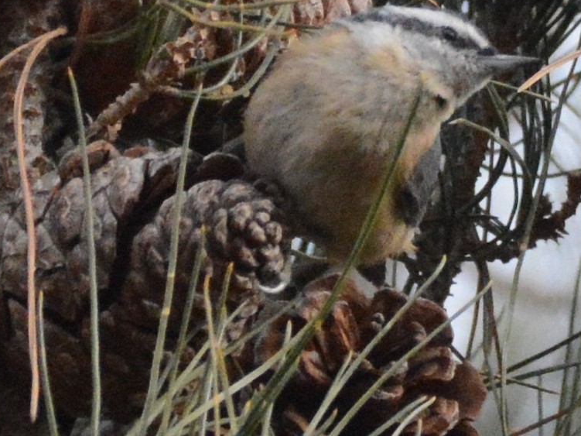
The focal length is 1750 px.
**Which is further into the scene, the pine cone at (122,267) or the bird?**
the bird

**What's the actual width across the bird? Roughly is fine.**
50 mm

